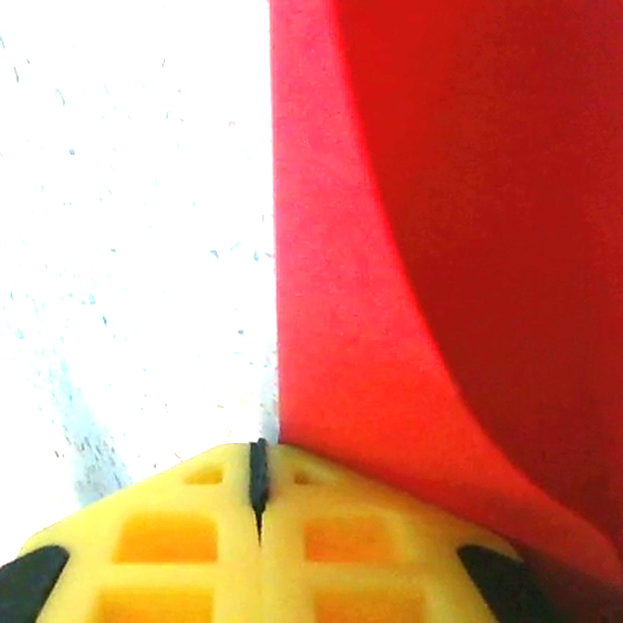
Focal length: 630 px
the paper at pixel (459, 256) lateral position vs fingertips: Right by 19 mm
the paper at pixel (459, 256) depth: 61 mm
